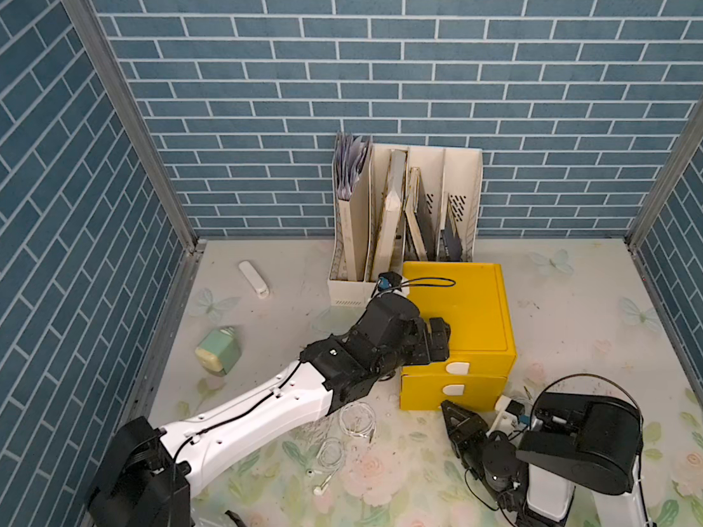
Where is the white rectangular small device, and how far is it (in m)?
(261, 289), 1.095 m
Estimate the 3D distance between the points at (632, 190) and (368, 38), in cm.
73.3
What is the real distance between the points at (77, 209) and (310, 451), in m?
0.60
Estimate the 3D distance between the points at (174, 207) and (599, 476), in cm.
108.7
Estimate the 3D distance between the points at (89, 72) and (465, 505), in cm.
105.3
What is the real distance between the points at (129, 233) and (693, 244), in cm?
123.4
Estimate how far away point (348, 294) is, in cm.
106.3
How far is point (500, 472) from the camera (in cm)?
69.3
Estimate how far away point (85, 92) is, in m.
0.86
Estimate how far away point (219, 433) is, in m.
0.46
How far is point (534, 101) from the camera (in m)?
0.98
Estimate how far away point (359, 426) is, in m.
0.90
